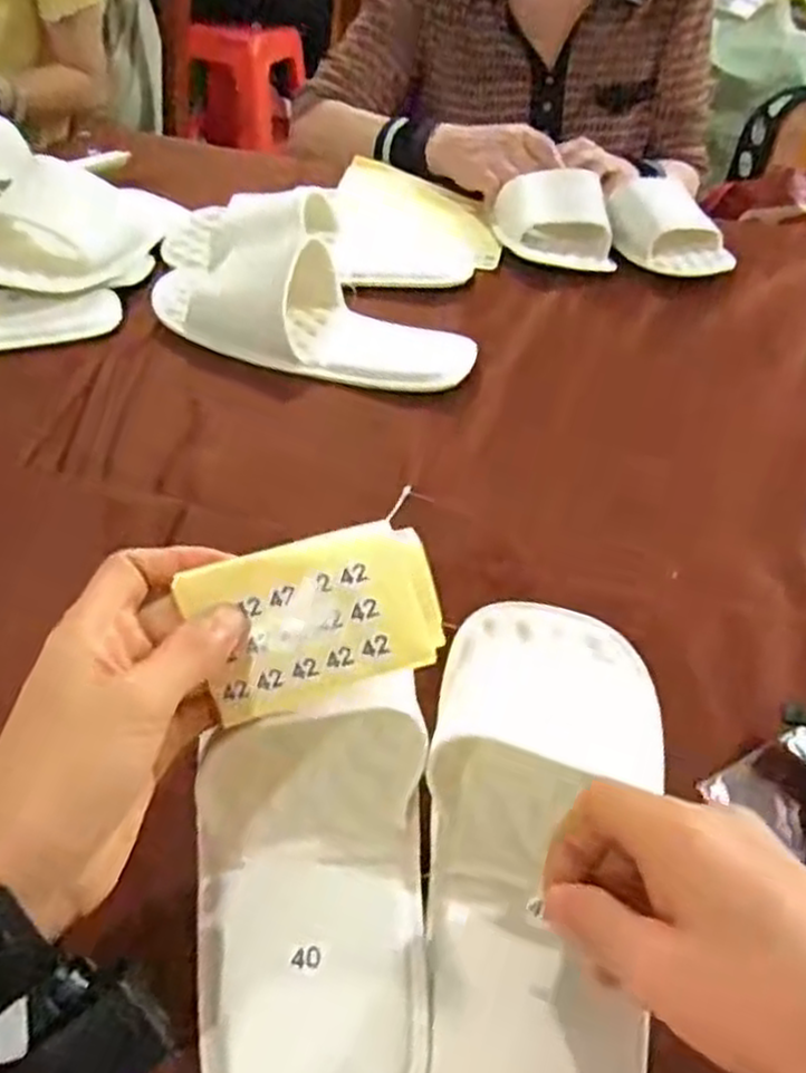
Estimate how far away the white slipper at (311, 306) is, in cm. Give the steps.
Edges: (155, 283), (477, 355)
Physical size across the view ≈ 24.3 cm
Size in pixels = √((477 − 155)² + (355 − 283)²) = 330 px
Focal length ≈ 820 px
Distance from the camera = focal length × physical size / size in pixels = 820 × 24.3 / 330 = 60.4 cm
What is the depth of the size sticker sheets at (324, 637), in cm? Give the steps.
Edges: (182, 617), (424, 551)
Physical size across the view ≈ 9.6 cm
Size in pixels = √((424 − 182)² + (617 − 551)²) = 251 px
Distance from the camera = focal length × physical size / size in pixels = 820 × 9.6 / 251 = 31.4 cm
